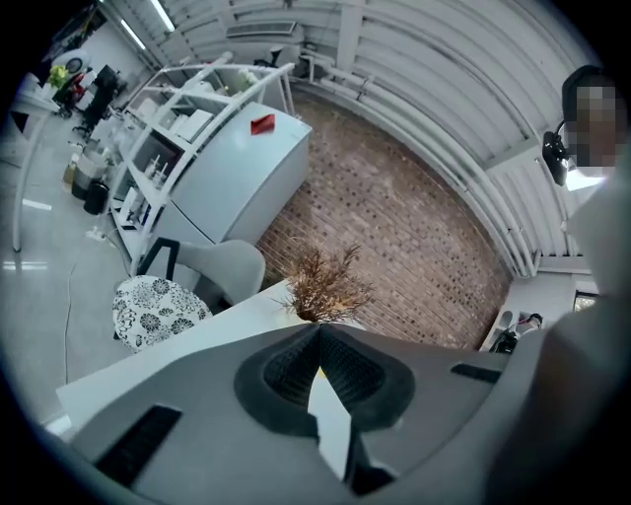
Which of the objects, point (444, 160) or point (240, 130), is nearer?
point (240, 130)

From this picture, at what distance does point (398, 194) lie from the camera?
1.36m

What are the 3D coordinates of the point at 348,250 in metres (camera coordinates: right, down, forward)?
(0.281, -0.005, 1.347)

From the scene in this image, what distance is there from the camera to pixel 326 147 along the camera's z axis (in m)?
1.36

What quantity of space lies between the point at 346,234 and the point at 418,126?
1.39 m

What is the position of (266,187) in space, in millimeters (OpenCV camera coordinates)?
(-298, -366, 808)

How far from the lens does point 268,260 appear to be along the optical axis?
133.3cm

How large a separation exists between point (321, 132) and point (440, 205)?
153.5 centimetres

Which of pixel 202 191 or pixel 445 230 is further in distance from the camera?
pixel 445 230

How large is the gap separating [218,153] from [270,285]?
3.665 feet

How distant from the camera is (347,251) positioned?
4.416 ft

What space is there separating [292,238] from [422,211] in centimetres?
136.6

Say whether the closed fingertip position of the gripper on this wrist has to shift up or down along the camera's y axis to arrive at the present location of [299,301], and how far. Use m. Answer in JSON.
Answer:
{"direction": "down", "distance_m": 0.058}

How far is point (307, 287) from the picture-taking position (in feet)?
1.00

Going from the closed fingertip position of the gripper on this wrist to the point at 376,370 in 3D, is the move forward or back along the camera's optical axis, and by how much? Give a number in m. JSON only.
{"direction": "back", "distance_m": 0.055}

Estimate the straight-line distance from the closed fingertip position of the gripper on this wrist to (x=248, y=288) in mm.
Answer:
652

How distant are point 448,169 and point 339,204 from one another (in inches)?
51.49

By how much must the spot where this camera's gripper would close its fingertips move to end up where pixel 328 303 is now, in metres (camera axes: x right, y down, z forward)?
(0.014, 0.054, 0.183)

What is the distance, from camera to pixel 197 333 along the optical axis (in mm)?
191

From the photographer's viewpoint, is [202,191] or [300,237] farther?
[300,237]

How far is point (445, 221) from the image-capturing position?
1362 millimetres

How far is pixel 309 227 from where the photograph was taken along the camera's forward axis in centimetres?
134.5

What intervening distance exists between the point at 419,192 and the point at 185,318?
2061 millimetres

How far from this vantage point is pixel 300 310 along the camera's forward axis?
0.33m

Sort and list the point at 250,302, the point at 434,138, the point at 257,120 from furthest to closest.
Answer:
the point at 434,138
the point at 257,120
the point at 250,302

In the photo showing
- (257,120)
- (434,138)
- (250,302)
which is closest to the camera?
(250,302)

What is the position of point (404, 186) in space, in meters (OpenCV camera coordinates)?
(0.906, -0.665, 1.362)
